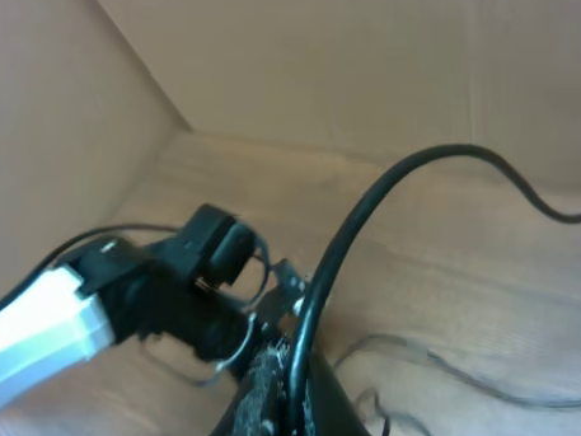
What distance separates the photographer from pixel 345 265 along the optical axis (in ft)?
2.09

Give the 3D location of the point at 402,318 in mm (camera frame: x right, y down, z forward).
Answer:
(152, 136, 552)

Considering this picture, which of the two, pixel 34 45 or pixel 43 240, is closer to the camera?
pixel 34 45

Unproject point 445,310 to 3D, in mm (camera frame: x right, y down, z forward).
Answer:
(204, 122, 533)

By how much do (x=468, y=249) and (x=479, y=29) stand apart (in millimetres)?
284

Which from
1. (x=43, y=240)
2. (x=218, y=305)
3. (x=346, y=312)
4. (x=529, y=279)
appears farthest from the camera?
(x=43, y=240)

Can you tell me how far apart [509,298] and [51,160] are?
86.9 cm

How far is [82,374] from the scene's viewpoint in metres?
0.74

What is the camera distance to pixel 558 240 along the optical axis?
0.52 meters

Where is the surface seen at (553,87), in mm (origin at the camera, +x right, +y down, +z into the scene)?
(289, -144, 441)

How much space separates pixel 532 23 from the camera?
1.303ft

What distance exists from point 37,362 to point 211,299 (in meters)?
0.14

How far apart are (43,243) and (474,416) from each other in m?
0.87

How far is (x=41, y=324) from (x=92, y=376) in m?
0.52

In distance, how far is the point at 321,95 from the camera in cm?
66.2

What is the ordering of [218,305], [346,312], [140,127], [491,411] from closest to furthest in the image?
[218,305] → [491,411] → [346,312] → [140,127]

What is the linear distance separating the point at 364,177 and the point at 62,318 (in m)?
0.54

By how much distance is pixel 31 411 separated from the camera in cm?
74.5

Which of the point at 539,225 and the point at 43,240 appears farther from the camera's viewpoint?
the point at 43,240

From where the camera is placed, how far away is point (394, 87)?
56.3 centimetres

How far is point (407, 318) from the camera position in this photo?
1.801ft

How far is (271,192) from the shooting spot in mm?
801

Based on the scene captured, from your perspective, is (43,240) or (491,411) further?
(43,240)
